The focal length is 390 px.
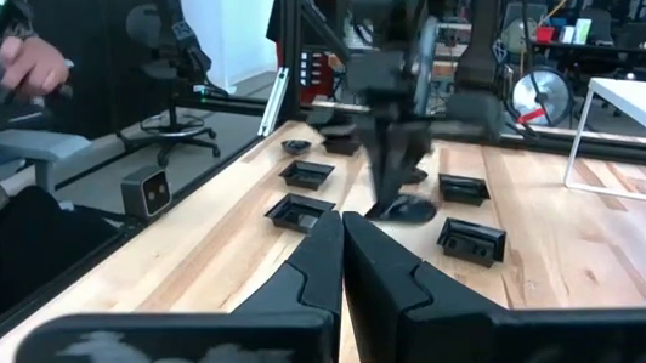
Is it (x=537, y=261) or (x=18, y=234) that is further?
(x=18, y=234)

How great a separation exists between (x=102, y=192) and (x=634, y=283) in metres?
2.51

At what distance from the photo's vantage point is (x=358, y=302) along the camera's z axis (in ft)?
0.29

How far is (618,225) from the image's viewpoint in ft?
1.59

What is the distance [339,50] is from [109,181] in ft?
7.25

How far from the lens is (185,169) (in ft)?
8.70

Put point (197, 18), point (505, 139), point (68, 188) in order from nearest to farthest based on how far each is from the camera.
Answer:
point (505, 139), point (68, 188), point (197, 18)

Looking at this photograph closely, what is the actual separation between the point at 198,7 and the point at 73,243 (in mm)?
3567

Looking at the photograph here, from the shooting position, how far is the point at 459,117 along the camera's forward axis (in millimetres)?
347

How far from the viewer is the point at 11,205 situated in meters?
0.57

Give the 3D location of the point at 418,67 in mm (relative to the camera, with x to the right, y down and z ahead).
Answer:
(85, -103, 353)

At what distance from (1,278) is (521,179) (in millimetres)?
711

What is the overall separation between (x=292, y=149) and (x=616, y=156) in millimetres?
562

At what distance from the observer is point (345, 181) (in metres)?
0.56

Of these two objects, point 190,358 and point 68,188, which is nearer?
point 190,358

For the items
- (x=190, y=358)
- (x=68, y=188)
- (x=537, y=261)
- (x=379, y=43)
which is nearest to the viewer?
(x=190, y=358)

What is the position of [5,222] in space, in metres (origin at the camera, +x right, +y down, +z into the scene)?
(-0.444, 0.058, 0.540)

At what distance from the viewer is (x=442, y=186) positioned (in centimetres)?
53.5

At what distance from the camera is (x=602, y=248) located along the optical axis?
439mm

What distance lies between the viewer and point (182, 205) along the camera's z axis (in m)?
0.47

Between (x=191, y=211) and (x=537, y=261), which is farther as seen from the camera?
(x=191, y=211)

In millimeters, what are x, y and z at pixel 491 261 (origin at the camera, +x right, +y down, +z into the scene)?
(163, 77, 389)
